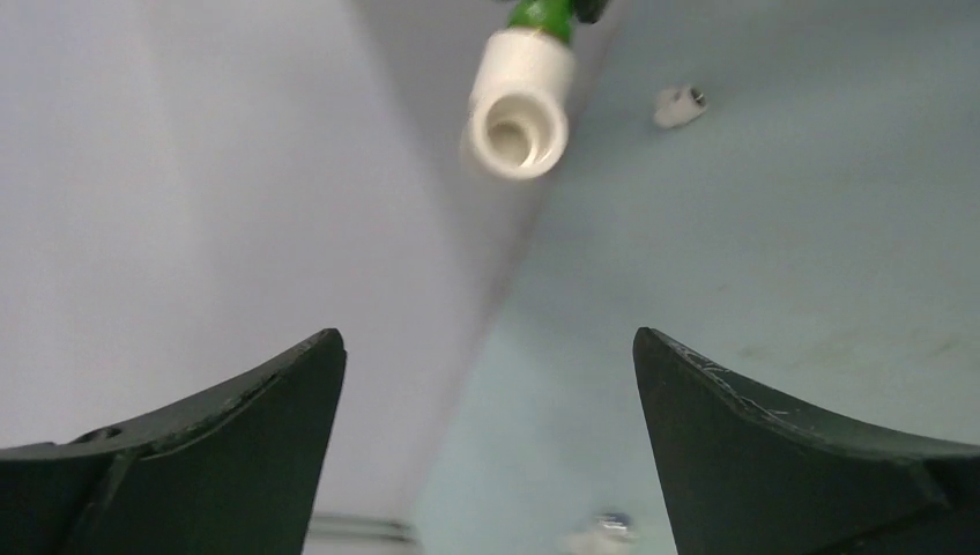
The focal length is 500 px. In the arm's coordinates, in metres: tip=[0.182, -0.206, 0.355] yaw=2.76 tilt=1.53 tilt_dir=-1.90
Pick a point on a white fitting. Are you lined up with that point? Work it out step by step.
White fitting: at (520, 104)
Where the gripper would land if lowered straight down: (918, 492)
Error right in the picture ≈ 0.027 m, ignoring height (the point only appears left of the landing spot because of the viewpoint)
Error up in the picture ≈ 0.080 m
Picture right, in the arm's axes = (cos(yaw), sin(yaw)) = (cos(2.76), sin(2.76)) = (-0.928, 0.372)
Picture up, in the arm's axes = (-sin(yaw), cos(yaw)) = (-0.372, -0.928)
Move = error right * picture right + error up * picture up = 0.027 * (-0.928, 0.372) + 0.080 * (-0.372, -0.928) = (-0.055, -0.064) m
New position = tip + move = (0.182, -0.206) + (-0.055, -0.064) = (0.127, -0.270) m
Length of the move = sqrt((-0.055)^2 + (-0.064)^2) = 0.084 m
Lined up (within 0.02 m)? 0.084 >= 0.02, so no
